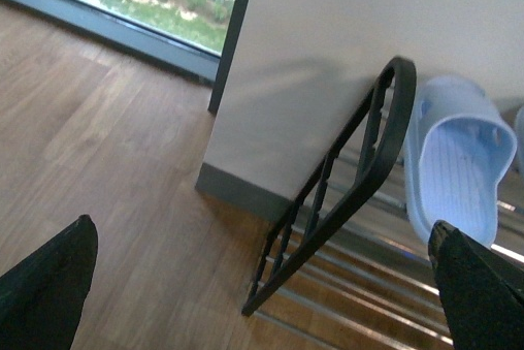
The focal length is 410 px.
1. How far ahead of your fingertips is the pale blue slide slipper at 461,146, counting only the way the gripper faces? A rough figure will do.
302 millimetres
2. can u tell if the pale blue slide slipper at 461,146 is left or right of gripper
Right
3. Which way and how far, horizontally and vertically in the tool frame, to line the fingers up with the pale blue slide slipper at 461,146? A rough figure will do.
Right: 248 millimetres; down: 153 millimetres
